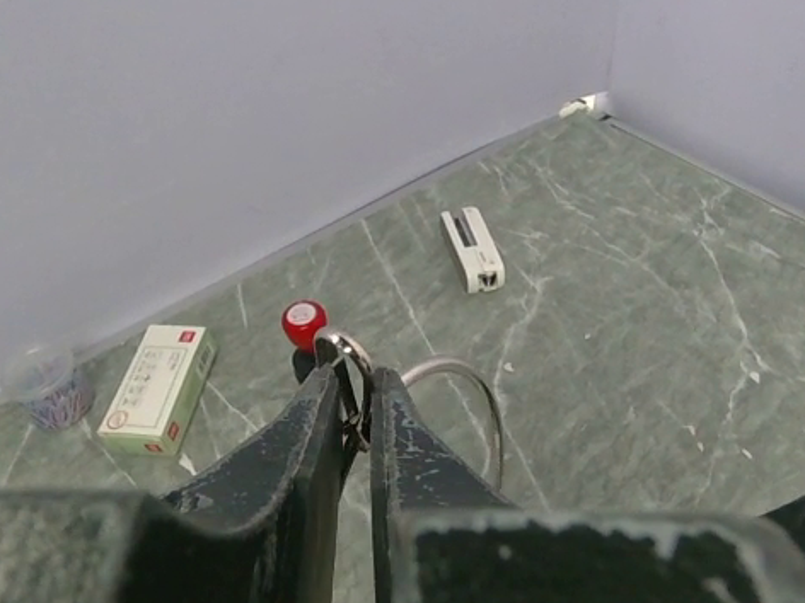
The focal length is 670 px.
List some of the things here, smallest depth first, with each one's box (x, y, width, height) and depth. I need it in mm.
white green box: [97, 325, 120, 132]; 528 mm
clear plastic cup: [0, 346, 94, 83]; 549 mm
white plastic device: [440, 206, 65, 87]; 614 mm

